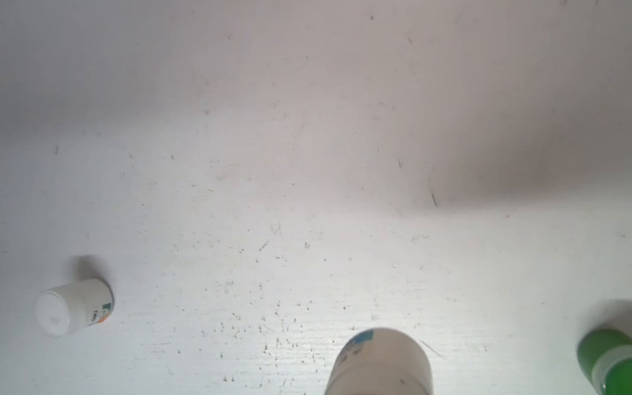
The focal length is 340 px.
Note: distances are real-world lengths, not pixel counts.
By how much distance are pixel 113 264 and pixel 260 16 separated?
20.9 centimetres

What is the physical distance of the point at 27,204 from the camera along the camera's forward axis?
1.072 ft

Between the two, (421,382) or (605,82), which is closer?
(421,382)

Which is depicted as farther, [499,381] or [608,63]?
[499,381]

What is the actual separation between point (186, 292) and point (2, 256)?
0.181 m

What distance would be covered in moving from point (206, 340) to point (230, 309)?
0.032 metres

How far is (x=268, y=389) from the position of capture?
251 mm

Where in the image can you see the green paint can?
[628, 377]

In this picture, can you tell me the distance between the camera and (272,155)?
245 millimetres

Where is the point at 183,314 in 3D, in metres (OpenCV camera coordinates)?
(-0.098, 0.085, 0.275)

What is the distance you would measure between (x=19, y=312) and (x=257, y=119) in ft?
0.895

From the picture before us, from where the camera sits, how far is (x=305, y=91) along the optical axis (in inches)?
9.28

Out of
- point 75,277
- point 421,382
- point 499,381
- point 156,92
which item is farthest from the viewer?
point 75,277

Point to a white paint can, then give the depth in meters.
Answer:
(378, 382), 0.078 meters

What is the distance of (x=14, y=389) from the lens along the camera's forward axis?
13.47 inches

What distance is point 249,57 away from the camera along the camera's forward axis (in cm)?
25.0

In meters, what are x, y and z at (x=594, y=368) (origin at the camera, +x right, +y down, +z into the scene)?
(0.147, 0.085, 0.154)

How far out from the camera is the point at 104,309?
0.956 feet

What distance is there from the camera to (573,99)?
6.98 inches
